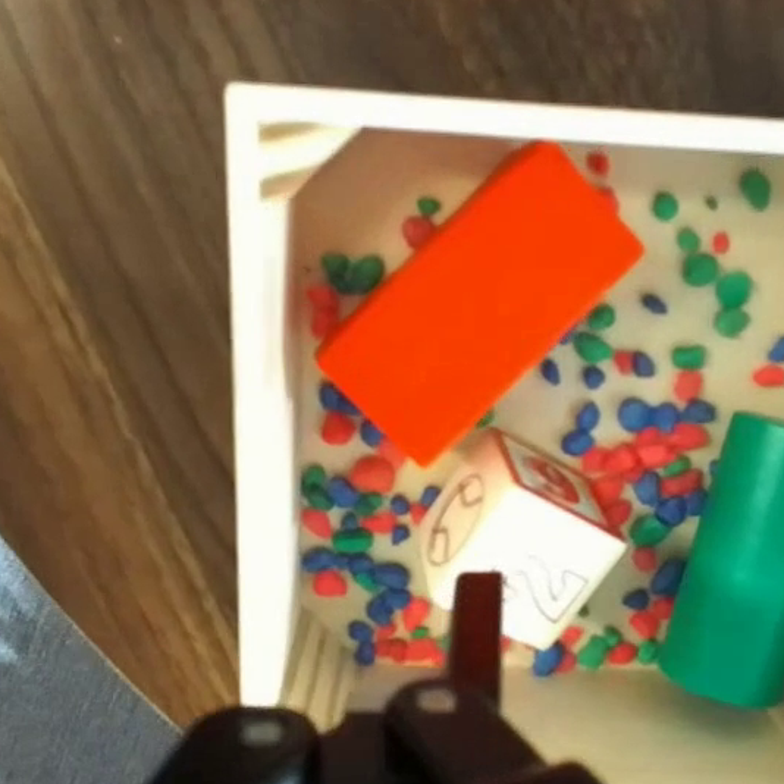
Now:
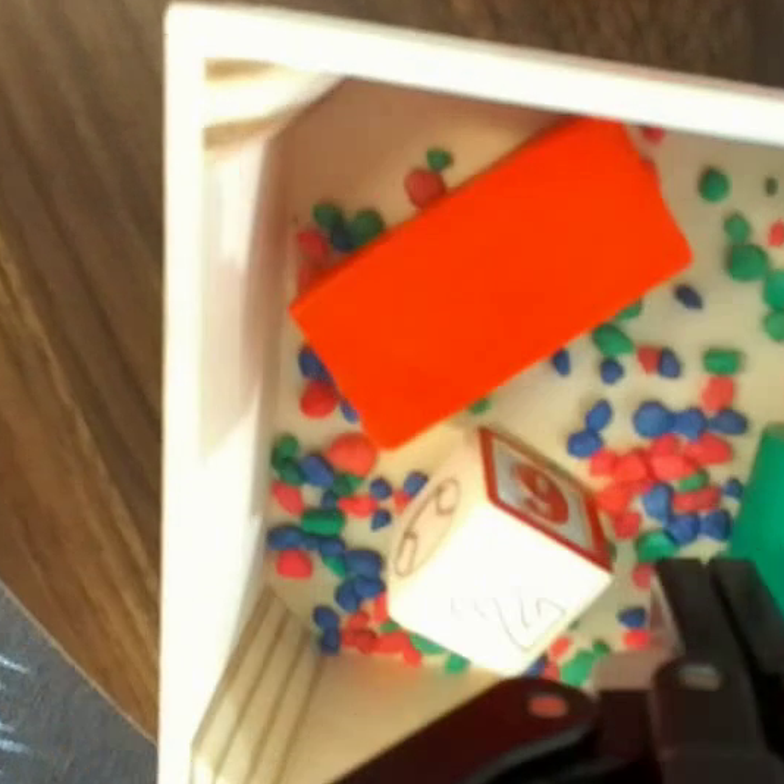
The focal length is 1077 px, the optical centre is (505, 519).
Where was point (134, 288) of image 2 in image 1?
[189, 328]
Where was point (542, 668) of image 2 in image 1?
[560, 650]
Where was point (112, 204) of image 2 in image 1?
[169, 254]
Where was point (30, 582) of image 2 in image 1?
[94, 610]
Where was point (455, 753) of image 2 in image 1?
on the gripper
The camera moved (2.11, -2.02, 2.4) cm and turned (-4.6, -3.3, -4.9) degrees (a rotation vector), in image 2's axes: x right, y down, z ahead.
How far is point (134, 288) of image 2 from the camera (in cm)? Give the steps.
Same point in image 1: (189, 328)
Lens distortion: small
Without the rotation = (189, 328) rotated by (4.6, 3.3, 4.9) degrees = (271, 217)
Disparity in x = 271 − 134 = 137 px
Pixels from centre = 271 − 505 = -234 px
Depth = (focal length × move right − pixels from centre × move ahead) ÷ disparity = (1077 × 2.11 − (-234) × 2.4) ÷ 137 = (2272.47 − (-561.6)) ÷ 137 = 2834.07 ÷ 137 = 20.7 cm
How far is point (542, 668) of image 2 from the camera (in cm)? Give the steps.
Same point in image 1: (560, 650)
Lens distortion: small
Without the rotation = (560, 650) rotated by (4.6, 3.3, 4.9) degrees = (614, 570)
Disparity in y = 570 − 668 = -98 px
Pixels from centre = 570 − 519 = 51 px
Depth = (focal length × move down − pixels from centre × move ahead) ÷ disparity = (1077 × (-2.02) − 51 × 2.4) ÷ (-98) = (-2175.54 − 122.4) ÷ (-98) = -2297.94 ÷ (-98) = 23.4 cm
